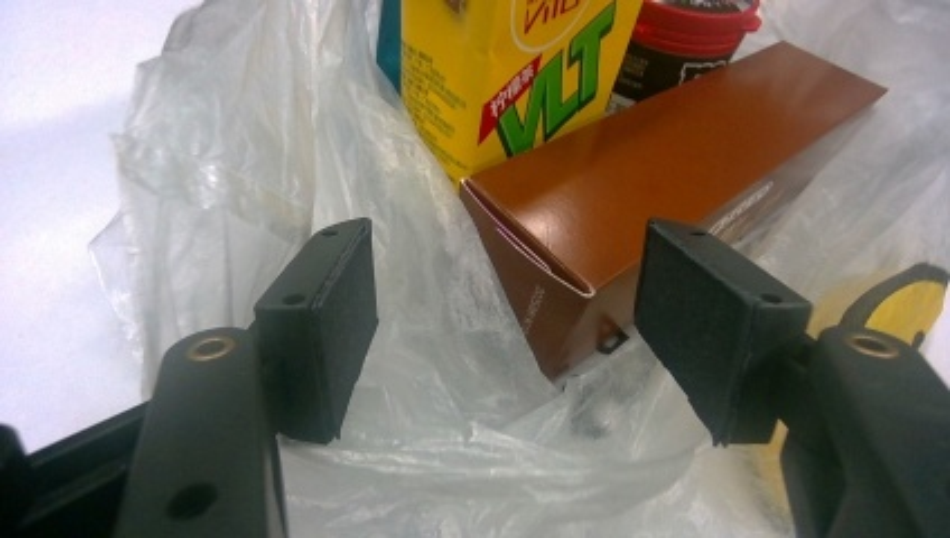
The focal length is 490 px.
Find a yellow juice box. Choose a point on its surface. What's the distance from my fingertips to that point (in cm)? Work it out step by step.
Where the fingertips would meet: pixel (518, 277), depth ≈ 11.2 cm
Yellow juice box: pixel (509, 61), depth ≈ 13.2 cm
Ahead = object depth − fingertip depth = 13.2 − 11.2 = 2.0 cm
Right of the fingertips ≈ 0.0 cm
Down from the fingertips ≈ -5.8 cm
Distance = √(ahead² + right² + down²) = √(2.0² + 0.0² + (-5.8)²) = 6.1 cm
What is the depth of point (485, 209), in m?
0.129
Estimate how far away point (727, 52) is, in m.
0.190
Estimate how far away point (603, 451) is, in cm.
13.1
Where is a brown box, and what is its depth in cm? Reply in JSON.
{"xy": [675, 160], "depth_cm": 14.9}
